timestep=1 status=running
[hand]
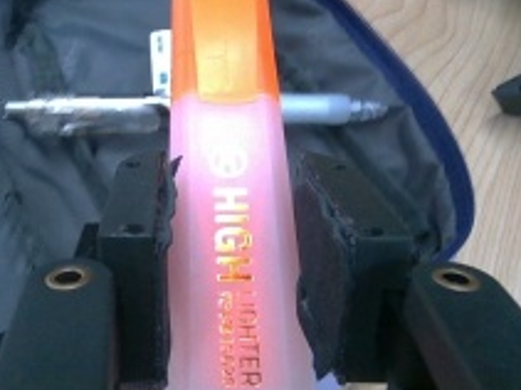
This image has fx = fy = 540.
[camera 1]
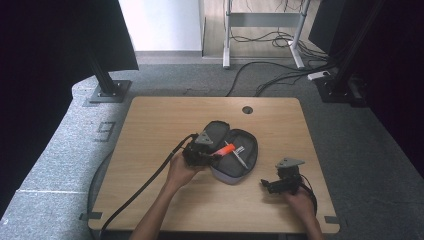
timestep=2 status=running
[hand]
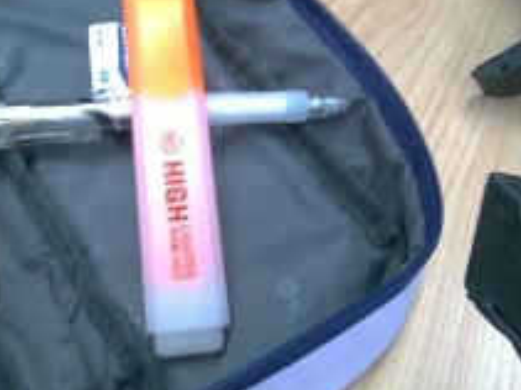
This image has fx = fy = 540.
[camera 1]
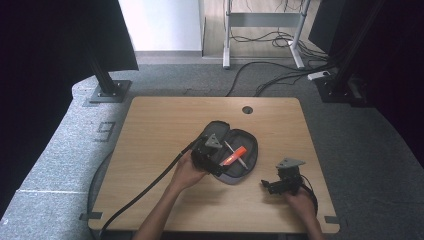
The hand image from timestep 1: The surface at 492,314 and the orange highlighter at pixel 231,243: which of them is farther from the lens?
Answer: Between the orange highlighter at pixel 231,243 and the surface at 492,314, the one that lies farther from the camera is the orange highlighter at pixel 231,243.
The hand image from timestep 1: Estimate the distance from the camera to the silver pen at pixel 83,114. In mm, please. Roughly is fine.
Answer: The camera depth at the silver pen at pixel 83,114 is 197mm.
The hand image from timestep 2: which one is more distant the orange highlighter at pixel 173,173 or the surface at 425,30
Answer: Of the orange highlighter at pixel 173,173 and the surface at 425,30, the one sitting further away is the surface at 425,30.
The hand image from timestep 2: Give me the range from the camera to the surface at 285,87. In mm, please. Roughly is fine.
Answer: The surface at 285,87 appears at a camera distance of 210mm.
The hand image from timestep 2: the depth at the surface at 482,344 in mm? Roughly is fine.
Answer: The camera sees the surface at 482,344 at a depth of 189mm.
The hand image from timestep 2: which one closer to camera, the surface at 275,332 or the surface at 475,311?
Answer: Depth-wise, of the surface at 275,332 and the surface at 475,311, the nearer is the surface at 275,332.
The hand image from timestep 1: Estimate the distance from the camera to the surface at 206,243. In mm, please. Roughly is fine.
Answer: Relative to the camera, the surface at 206,243 sits at a depth of 97mm.
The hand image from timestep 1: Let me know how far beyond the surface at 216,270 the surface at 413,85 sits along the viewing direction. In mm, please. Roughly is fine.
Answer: Relative to the camera, the surface at 413,85 is deeper than the surface at 216,270 by 123mm.
